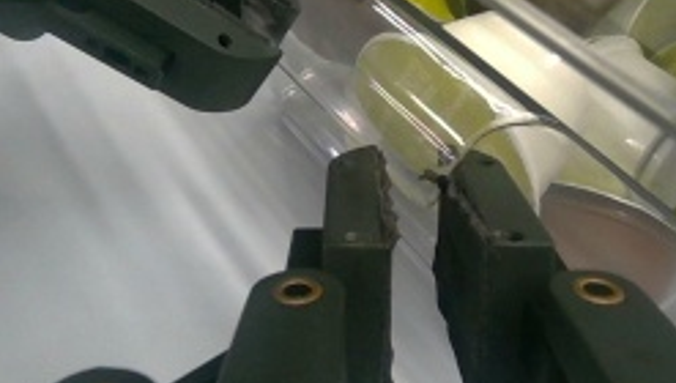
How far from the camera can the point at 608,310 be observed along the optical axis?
6.4cm

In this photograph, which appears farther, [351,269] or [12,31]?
[12,31]

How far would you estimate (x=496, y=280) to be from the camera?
2.87 inches

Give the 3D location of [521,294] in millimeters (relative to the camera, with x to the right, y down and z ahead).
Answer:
(23, 13, 73)

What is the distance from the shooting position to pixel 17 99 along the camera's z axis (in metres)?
0.24

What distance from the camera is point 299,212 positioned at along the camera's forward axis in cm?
20.4

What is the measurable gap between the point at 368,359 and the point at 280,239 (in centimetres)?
12.7

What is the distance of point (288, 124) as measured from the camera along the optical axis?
0.22 metres

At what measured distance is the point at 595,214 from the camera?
0.10m

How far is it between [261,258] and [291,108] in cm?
5.8

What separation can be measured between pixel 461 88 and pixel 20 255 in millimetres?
170

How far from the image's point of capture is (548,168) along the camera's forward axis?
9.5cm

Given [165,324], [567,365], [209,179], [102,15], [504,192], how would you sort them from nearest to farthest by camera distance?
1. [567,365]
2. [504,192]
3. [102,15]
4. [165,324]
5. [209,179]

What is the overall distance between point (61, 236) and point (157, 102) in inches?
2.43

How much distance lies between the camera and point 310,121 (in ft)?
0.71

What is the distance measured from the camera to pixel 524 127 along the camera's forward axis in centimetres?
9.3

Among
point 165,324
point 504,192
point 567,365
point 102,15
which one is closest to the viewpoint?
point 567,365

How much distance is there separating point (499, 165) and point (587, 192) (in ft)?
0.05

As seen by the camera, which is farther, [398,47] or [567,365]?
[398,47]

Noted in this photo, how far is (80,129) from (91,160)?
16mm

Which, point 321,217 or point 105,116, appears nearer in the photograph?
point 321,217

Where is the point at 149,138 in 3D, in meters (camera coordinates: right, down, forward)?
(-0.071, -0.020, 0.225)

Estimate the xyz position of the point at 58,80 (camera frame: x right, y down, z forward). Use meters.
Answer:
(-0.113, -0.045, 0.243)
